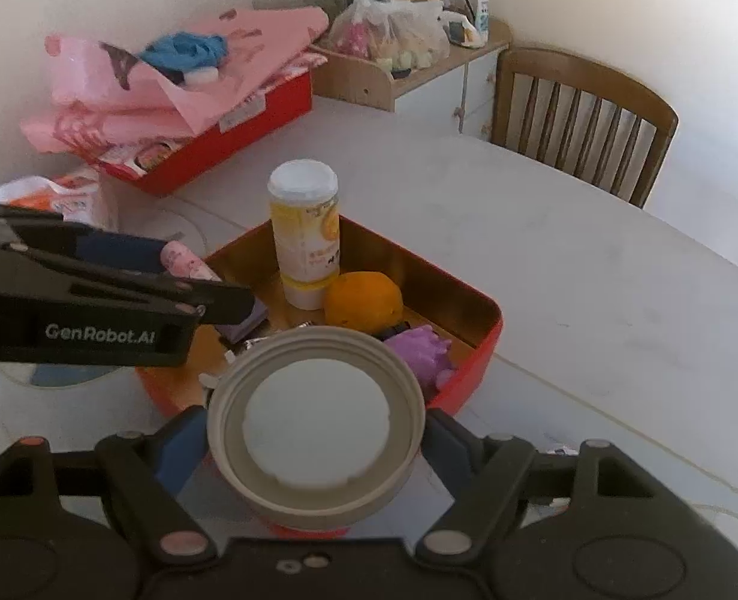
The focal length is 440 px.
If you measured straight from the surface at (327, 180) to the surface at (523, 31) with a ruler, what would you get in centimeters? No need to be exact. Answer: 98 centimetres.
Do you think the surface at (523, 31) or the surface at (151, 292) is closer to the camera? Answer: The surface at (151, 292).
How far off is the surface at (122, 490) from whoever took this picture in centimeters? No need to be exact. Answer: 6 centimetres.
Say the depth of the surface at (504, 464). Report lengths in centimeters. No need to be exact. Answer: 8 centimetres.
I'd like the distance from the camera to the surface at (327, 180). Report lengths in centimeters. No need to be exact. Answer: 27 centimetres.
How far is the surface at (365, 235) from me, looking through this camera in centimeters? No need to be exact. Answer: 32 centimetres.
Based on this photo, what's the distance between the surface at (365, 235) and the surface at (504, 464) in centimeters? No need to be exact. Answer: 25 centimetres.
